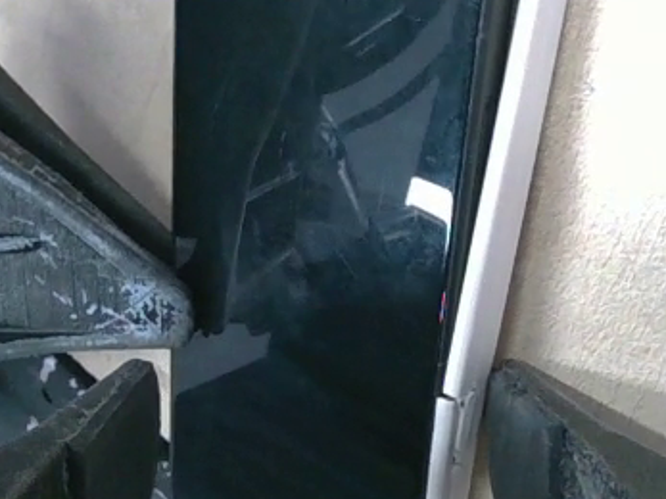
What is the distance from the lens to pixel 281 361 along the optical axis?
163 millimetres

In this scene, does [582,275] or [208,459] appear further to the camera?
[208,459]

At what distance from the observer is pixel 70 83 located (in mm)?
230

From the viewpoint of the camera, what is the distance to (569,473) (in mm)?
97

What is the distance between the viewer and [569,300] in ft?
0.456

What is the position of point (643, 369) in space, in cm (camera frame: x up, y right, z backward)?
(-1.9, 5.0, -13.2)

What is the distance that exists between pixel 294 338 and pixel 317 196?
29mm

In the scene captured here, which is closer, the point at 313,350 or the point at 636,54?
the point at 636,54

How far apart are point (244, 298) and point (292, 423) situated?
0.087ft

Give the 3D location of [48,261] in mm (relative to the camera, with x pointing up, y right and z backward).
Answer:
(-3, -55, -161)

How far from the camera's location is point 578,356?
0.140m

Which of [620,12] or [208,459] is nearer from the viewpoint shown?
[620,12]

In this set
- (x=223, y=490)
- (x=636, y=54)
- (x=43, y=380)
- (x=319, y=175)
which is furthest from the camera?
(x=43, y=380)

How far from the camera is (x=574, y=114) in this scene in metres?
0.133

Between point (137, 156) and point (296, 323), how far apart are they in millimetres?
80

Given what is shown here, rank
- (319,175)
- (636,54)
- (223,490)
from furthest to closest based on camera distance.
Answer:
(223,490) → (319,175) → (636,54)

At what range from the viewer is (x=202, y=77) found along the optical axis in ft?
0.535

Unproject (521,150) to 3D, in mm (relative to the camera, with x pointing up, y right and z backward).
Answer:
(15, 29, -129)

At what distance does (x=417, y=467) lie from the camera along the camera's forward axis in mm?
144

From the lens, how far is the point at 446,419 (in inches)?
5.49

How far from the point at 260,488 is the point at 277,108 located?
0.080 m

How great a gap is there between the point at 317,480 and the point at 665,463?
8.0cm
